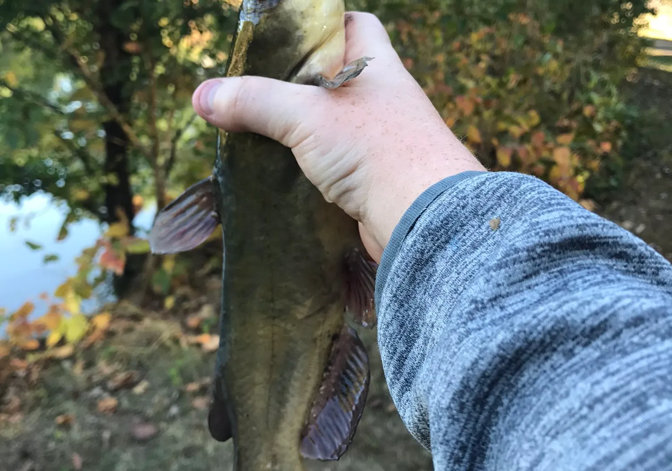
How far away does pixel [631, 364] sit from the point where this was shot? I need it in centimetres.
26 cm

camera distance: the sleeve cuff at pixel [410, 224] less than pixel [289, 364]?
Yes

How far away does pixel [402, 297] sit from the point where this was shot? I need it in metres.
0.34 m

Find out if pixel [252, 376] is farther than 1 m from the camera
No

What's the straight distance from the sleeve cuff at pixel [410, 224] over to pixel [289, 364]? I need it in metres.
0.20 m

